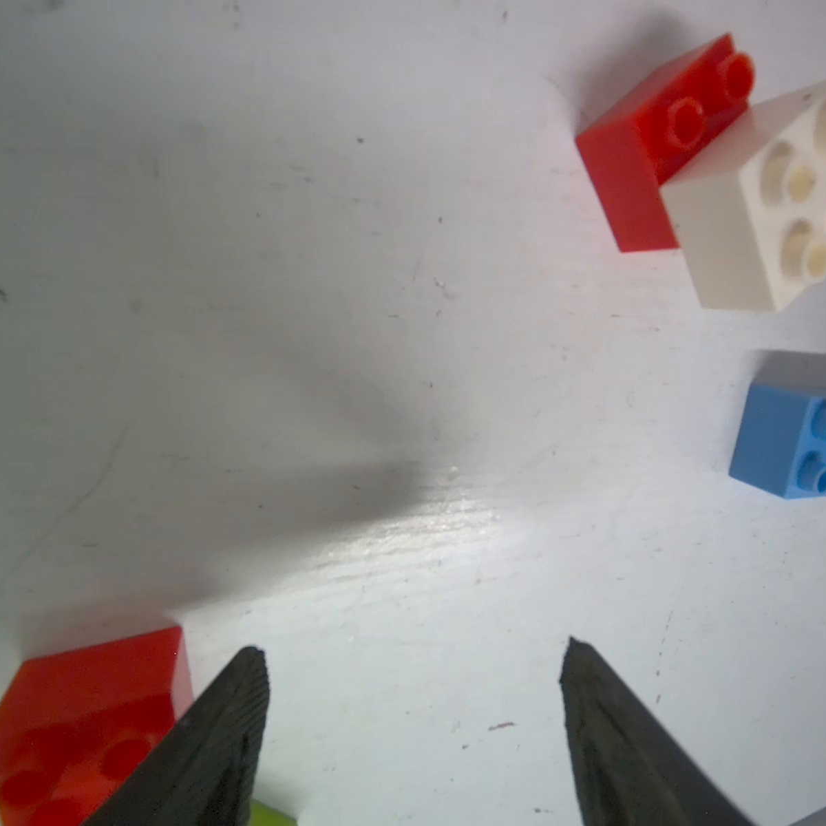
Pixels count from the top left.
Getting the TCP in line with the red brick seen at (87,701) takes 6.5 centimetres left and 0.0 centimetres down.
